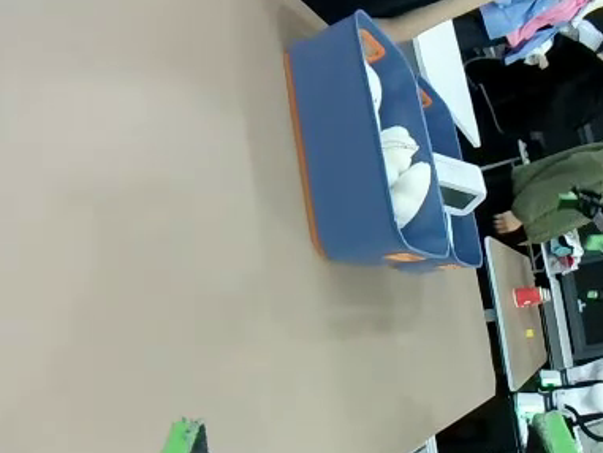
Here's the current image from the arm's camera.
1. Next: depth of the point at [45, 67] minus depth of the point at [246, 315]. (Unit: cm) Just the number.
-15.3
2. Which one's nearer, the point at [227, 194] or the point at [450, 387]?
point at [227, 194]
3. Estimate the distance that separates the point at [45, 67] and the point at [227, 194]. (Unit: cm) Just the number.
20.7
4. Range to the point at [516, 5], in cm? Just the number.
222.5
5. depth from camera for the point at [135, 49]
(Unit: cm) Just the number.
44.4
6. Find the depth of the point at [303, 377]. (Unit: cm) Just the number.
56.2
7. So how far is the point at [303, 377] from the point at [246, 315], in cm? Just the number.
10.2
